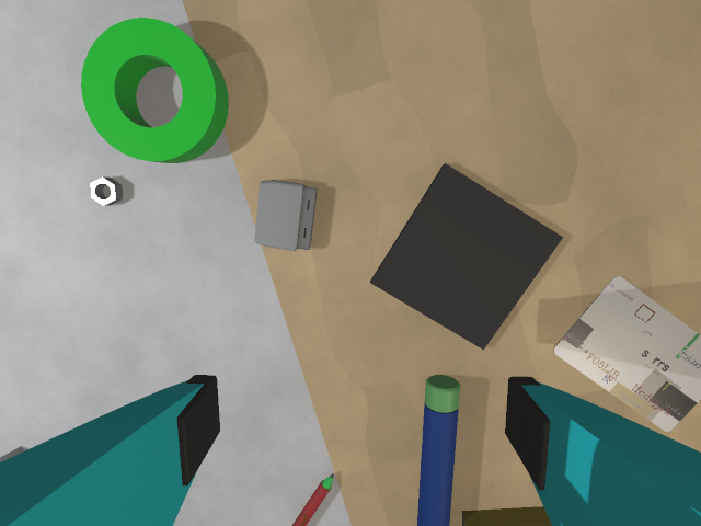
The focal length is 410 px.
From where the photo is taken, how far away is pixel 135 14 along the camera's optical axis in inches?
7.99

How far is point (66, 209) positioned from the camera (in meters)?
0.222

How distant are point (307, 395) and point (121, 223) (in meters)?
0.141

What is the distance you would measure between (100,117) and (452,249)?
183 mm

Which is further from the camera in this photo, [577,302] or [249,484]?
[249,484]

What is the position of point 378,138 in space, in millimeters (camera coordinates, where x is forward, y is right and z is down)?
(210, 14, -64)

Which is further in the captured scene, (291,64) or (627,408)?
(627,408)

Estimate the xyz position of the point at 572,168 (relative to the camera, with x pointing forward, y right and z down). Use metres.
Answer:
(0.210, 0.114, -0.049)

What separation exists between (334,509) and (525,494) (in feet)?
0.378

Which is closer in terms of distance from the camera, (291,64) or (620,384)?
(291,64)

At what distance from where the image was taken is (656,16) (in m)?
0.197

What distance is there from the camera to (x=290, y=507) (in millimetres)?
253

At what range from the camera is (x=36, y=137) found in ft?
0.706

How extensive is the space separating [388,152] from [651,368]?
0.188m

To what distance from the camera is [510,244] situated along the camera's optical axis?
21.3 centimetres

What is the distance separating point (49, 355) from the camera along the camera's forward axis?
23.8cm

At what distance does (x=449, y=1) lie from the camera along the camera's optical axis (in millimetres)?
198

